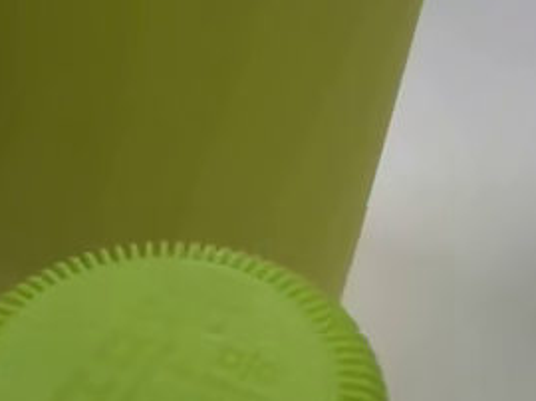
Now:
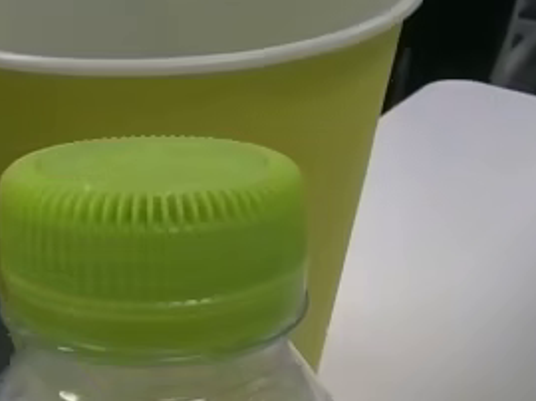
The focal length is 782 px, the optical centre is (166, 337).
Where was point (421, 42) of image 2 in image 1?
out of view
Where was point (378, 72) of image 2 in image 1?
out of view
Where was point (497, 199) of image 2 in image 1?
out of view
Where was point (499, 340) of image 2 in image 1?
out of view
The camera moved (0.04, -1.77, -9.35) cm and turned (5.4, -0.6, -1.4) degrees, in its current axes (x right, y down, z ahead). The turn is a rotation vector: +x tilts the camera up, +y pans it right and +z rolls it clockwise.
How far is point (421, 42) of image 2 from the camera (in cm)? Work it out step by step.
In image 1: out of view, so can't triangulate
Estimated depth ≈ 122.1 cm
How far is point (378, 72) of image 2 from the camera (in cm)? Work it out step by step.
In image 1: out of view, so can't triangulate
Estimated depth ≈ 27.8 cm
